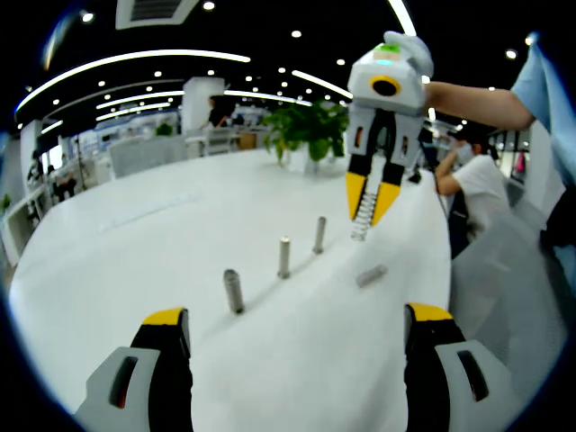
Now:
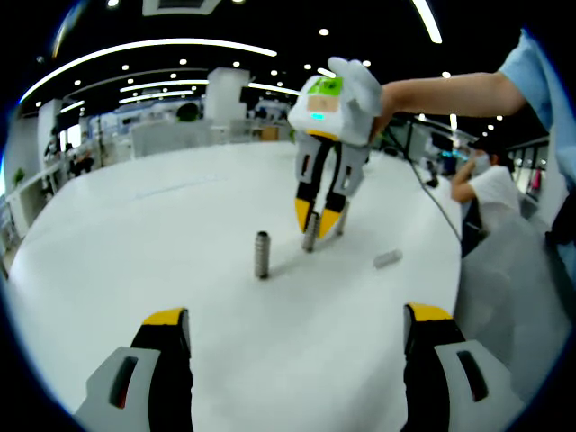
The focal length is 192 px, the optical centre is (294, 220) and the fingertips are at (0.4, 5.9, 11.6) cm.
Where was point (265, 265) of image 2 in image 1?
[238, 300]
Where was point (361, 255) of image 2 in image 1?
[343, 272]
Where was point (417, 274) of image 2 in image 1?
[404, 286]
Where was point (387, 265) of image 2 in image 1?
[371, 282]
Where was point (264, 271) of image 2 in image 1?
[238, 306]
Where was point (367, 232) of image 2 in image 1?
[348, 247]
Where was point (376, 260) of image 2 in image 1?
[359, 278]
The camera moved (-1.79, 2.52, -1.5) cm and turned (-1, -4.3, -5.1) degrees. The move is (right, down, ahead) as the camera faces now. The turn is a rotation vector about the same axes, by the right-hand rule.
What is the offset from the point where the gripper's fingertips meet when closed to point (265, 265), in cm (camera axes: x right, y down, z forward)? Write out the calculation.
In image 1: (238, 300)
Lens distortion: too large to triangulate
Depth by eye ≈ 19.8 cm
Right of the camera = (x - centre x) * depth / focal length = (265 - 294) * 19.8 / 192 = -3.0 cm
Down from the camera = (y - centre y) * depth / focal length = (265 - 220) * 19.8 / 192 = 4.6 cm
Offset = (right, down, depth) - fingertips = (-3.0, 4.6, 19.8) - (0.4, 5.9, 11.6) = (-3.4, -1.3, 8.2) cm
Is that point where the fingertips would close? no
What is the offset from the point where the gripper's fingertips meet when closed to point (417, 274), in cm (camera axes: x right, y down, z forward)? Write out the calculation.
In image 1: (404, 286)
Lens distortion: too large to triangulate
Depth by eye ≈ 23.3 cm
Right of the camera ≈ 18.1 cm
Down from the camera ≈ 7.9 cm
Offset = (right, down, depth) - fingertips = (18.1, 7.9, 23.3) - (0.4, 5.9, 11.6) = (17.7, 2.0, 11.7) cm
Is that point where the fingertips would close? no
